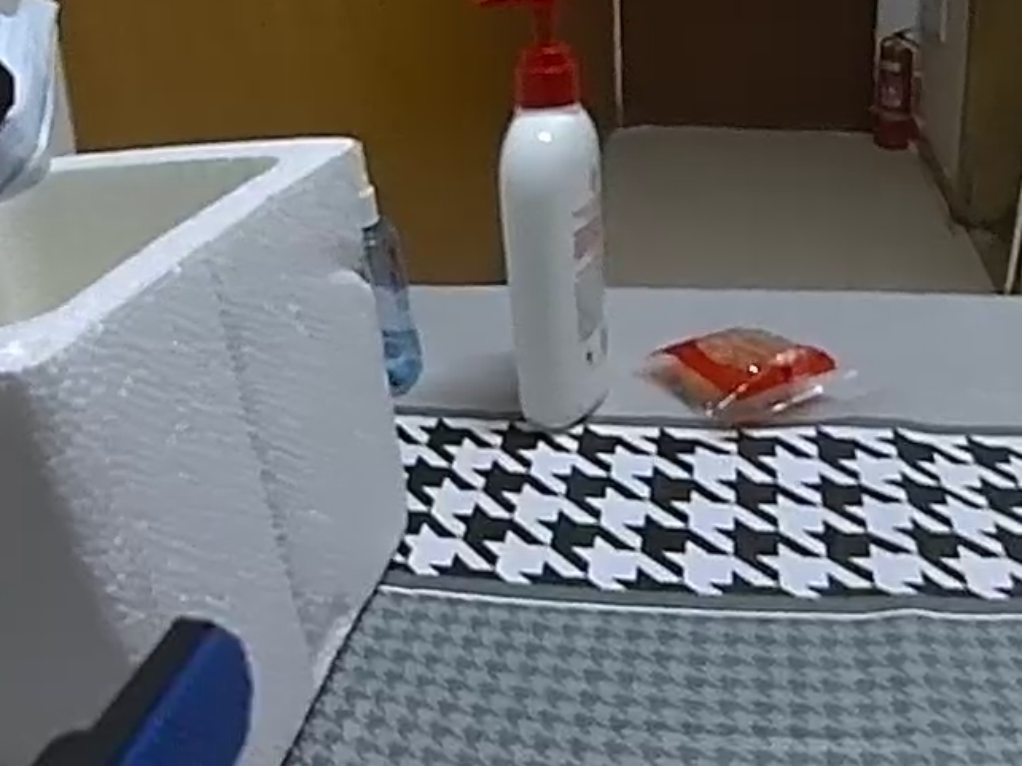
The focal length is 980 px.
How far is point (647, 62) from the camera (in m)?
3.892
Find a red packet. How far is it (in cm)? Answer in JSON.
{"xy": [744, 370], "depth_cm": 46.1}
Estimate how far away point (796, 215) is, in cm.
300.1
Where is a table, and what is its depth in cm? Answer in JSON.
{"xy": [731, 539], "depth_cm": 38.2}
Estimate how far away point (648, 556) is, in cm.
37.4
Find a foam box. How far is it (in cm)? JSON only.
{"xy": [93, 425], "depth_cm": 18.8}
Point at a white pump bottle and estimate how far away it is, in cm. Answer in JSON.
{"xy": [554, 254], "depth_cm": 42.2}
